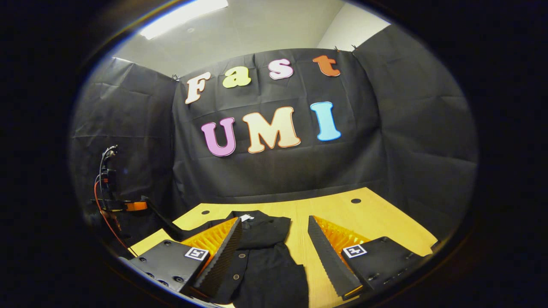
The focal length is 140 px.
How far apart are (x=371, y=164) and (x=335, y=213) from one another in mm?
617

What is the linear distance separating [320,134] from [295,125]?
0.181 metres

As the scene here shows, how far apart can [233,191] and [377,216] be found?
3.050 ft

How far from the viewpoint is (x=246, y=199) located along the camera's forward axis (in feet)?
3.344

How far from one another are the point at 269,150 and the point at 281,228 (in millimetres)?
595

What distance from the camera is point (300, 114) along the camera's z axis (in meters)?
0.864

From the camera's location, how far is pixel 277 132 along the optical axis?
90.3 centimetres

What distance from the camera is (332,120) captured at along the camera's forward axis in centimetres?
83.5

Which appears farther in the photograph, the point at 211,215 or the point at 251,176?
the point at 251,176

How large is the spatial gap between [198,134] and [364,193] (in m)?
1.226

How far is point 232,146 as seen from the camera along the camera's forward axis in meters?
0.970

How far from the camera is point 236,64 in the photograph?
880 mm

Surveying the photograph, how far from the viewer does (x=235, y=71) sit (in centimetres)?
89.1

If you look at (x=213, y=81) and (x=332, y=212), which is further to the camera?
(x=213, y=81)

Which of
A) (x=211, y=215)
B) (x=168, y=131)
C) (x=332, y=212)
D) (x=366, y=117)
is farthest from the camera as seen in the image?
(x=168, y=131)

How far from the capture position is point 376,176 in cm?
85.2

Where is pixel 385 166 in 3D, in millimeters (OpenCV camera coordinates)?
(882, -12, 823)

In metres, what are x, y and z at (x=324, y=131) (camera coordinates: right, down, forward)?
(0.352, -0.273, 0.856)

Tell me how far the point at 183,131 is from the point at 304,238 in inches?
47.35

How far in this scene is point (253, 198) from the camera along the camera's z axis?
1011 millimetres

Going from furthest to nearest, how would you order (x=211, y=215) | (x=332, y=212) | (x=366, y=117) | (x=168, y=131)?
(x=168, y=131) > (x=366, y=117) > (x=211, y=215) > (x=332, y=212)

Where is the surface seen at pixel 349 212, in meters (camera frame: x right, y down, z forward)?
(0.328, 0.213, 0.494)
